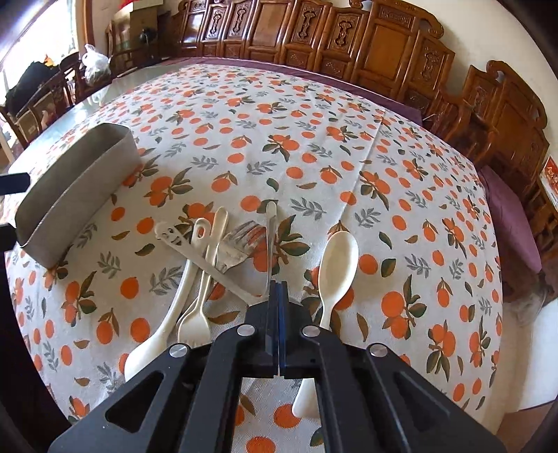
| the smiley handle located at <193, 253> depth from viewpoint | 6.9in |
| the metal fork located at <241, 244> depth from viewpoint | 7.1in |
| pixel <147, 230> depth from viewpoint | 7.5in |
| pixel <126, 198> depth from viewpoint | 8.3in |
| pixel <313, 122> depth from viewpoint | 13.1in |
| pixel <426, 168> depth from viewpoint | 12.1in |
